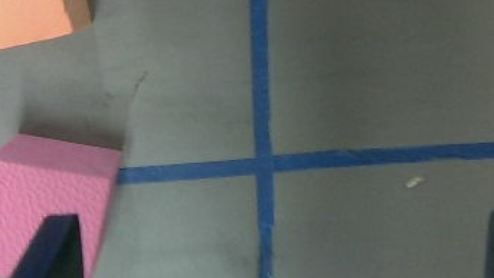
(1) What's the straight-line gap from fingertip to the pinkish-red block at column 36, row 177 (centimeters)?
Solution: 19.4 cm
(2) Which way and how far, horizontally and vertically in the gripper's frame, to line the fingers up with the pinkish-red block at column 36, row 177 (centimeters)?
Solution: left: 10.9 cm; down: 5.1 cm
